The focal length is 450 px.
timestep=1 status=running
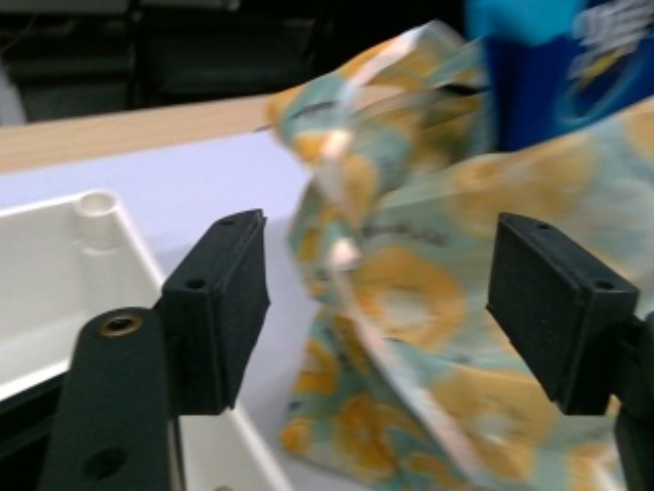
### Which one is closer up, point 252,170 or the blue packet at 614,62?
The blue packet at 614,62 is closer.

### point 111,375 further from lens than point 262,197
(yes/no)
no

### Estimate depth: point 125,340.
Point 125,340 sits about 6.6 cm away.

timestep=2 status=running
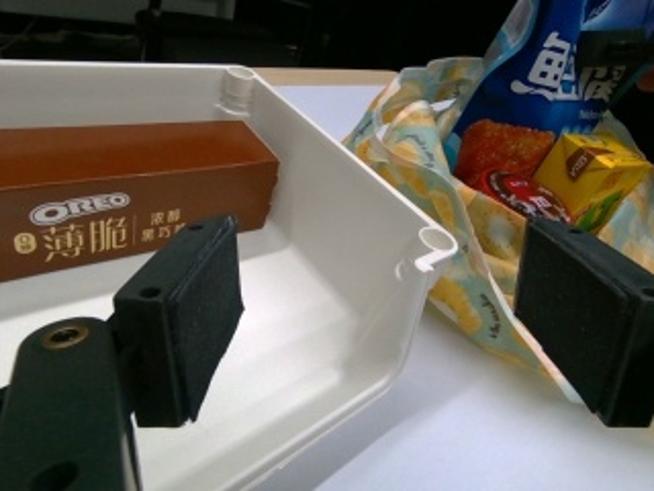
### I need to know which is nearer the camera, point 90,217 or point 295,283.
Looks like point 90,217.

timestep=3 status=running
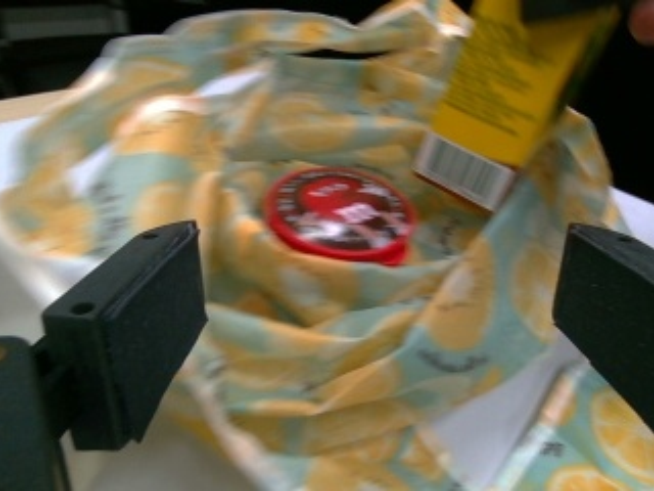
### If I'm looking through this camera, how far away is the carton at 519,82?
The carton at 519,82 sits about 16.8 cm away.

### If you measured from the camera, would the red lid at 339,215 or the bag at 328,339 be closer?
Looks like the bag.

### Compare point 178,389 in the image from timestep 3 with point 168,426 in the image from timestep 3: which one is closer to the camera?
Looks like point 178,389 in the image from timestep 3.

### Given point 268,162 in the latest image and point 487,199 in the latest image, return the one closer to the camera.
Pretty sure it's point 487,199 in the latest image.

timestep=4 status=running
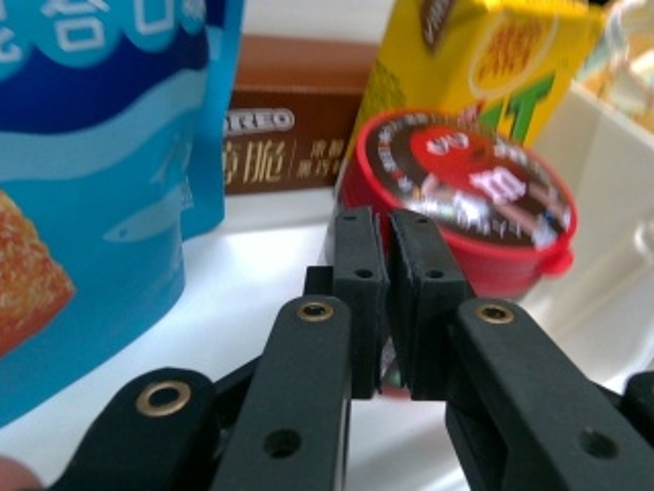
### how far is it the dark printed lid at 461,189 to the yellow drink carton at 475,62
I'd say 5.8 cm.

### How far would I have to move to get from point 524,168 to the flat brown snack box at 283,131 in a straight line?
Just about 10.2 cm.

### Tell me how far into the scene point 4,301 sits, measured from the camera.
The depth is 9.7 cm.

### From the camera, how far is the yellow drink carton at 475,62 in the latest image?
Close to 13.7 cm.

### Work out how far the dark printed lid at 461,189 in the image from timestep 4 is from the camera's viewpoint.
Around 10.3 cm.

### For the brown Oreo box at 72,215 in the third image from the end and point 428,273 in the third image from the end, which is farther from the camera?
The brown Oreo box at 72,215 in the third image from the end is deeper.

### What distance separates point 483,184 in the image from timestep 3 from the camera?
About 19.0 cm from the camera.

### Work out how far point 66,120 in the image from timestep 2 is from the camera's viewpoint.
That's 23.8 cm.

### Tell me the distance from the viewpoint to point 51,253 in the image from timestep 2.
21.9 cm.

